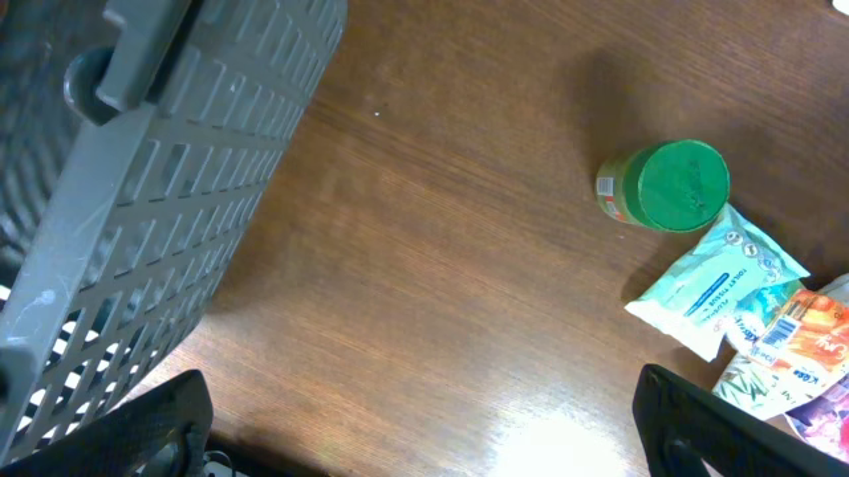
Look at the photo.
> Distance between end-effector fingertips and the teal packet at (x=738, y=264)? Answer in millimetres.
359 millimetres.
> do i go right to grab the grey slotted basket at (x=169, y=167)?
No.
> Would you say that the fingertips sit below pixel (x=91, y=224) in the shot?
Yes.
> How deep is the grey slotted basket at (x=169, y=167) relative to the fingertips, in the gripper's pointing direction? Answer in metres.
0.098 metres.
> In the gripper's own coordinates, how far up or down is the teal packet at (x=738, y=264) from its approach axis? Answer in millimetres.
99 millimetres down.
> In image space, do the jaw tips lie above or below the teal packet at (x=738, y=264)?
Below.
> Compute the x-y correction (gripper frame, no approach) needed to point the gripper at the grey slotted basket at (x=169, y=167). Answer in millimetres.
104 millimetres to the left, 22 millimetres up.
